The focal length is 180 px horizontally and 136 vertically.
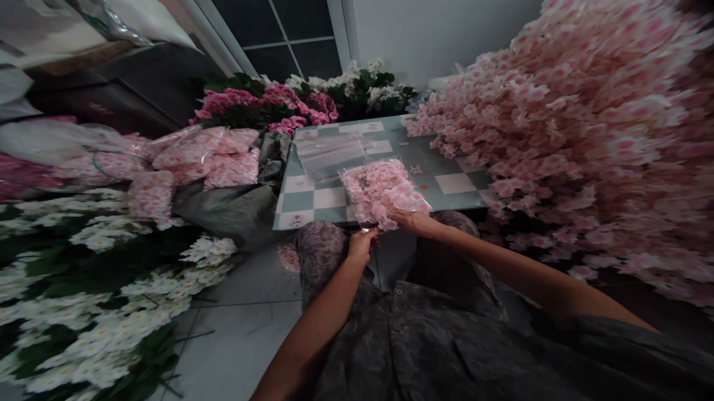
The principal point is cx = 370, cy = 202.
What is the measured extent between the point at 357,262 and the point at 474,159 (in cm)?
55.8

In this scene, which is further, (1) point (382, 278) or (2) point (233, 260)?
(2) point (233, 260)

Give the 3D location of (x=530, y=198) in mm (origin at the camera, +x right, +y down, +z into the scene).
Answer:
(421, -15, 464)

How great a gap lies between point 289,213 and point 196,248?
17.95 inches

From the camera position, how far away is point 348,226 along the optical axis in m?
0.515

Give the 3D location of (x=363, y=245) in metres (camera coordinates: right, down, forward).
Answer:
(-0.014, 0.129, 0.404)

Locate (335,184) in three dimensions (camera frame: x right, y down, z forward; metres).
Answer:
(-0.120, -0.083, 0.615)

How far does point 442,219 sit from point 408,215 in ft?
0.401

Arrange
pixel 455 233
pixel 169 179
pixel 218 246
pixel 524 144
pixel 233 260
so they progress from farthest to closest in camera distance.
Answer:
pixel 233 260 → pixel 218 246 → pixel 169 179 → pixel 524 144 → pixel 455 233

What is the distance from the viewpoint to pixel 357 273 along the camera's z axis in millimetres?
363

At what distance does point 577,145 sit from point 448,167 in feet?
0.973

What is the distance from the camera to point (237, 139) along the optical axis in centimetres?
68.4

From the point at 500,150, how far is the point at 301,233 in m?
0.694

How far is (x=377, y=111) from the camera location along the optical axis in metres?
1.120

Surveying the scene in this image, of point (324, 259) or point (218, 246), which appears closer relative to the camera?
point (324, 259)

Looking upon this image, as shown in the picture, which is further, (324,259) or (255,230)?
(255,230)

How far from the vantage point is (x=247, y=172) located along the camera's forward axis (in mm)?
664

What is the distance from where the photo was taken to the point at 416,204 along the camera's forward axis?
18.35 inches

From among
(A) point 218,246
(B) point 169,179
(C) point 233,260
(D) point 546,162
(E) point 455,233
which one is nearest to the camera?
(E) point 455,233

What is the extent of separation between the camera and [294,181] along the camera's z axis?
626mm

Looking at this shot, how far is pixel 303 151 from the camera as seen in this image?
28.02 inches

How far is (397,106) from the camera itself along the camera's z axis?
1.035 m

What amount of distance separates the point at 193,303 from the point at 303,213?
0.908 metres
